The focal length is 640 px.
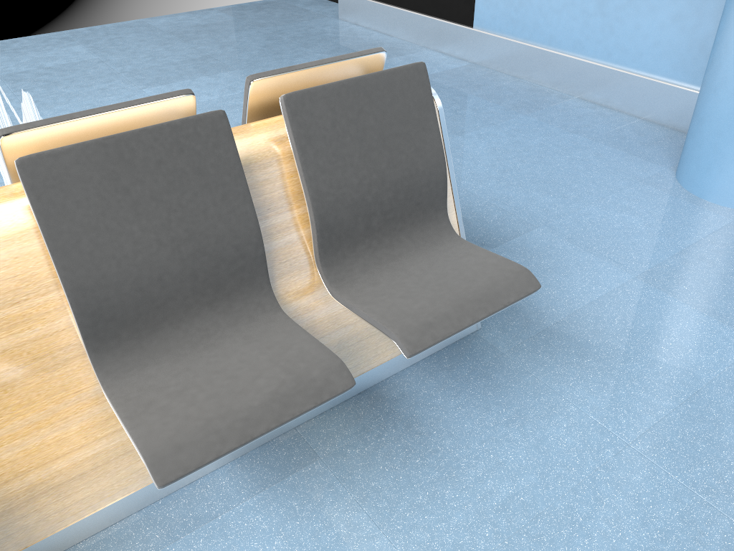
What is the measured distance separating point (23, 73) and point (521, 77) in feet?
12.1

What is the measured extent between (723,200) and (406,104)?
1904mm

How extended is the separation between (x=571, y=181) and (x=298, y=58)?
2.71 meters

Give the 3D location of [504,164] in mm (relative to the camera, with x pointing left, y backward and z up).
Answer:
(-730, -3380, 589)

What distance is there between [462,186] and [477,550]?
6.49ft

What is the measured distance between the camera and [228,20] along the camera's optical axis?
6.09m

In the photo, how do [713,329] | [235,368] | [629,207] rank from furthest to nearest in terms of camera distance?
[629,207] → [713,329] → [235,368]

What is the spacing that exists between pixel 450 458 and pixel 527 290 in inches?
20.5

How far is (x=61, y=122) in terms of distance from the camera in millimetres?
1537

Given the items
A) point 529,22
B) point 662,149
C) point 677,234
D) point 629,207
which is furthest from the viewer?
point 529,22

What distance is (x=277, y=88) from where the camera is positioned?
1862 millimetres

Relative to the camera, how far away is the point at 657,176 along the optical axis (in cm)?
325

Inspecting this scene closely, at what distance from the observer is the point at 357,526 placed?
162cm

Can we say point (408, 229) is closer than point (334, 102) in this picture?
No

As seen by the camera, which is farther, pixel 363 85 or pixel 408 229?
pixel 408 229

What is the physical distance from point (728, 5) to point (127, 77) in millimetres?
3852

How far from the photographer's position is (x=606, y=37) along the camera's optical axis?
3938mm

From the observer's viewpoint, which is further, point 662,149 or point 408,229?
point 662,149

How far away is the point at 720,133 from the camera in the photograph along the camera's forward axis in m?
2.87

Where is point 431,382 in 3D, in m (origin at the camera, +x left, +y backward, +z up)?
(-0.21, -2.04, -0.34)

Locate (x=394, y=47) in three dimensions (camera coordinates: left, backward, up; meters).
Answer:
(-0.23, -5.25, 1.88)

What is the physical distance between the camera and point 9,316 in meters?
1.44

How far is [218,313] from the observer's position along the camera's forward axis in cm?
167
